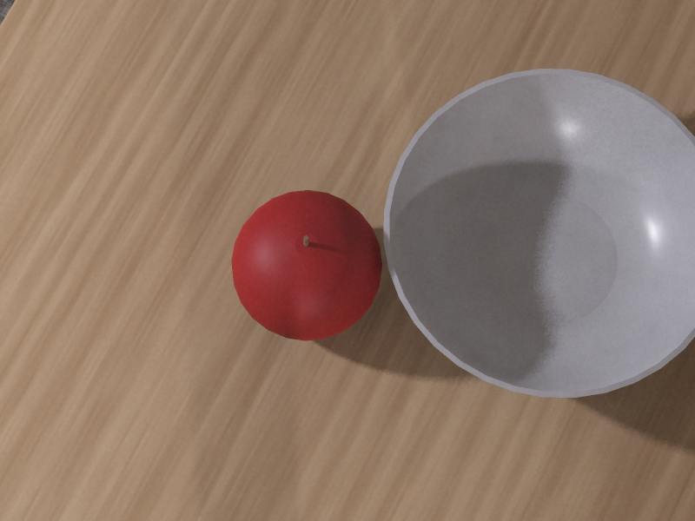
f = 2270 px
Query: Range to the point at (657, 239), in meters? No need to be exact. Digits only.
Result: 1.2
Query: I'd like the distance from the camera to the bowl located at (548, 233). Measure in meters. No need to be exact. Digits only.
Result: 1.2
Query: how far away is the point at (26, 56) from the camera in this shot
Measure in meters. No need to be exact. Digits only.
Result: 1.3
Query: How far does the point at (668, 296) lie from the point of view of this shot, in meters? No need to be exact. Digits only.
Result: 1.2
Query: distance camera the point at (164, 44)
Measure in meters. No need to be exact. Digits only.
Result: 1.3
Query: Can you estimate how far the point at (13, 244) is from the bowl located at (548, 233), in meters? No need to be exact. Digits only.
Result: 0.3
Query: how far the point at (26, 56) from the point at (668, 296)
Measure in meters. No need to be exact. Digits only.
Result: 0.4
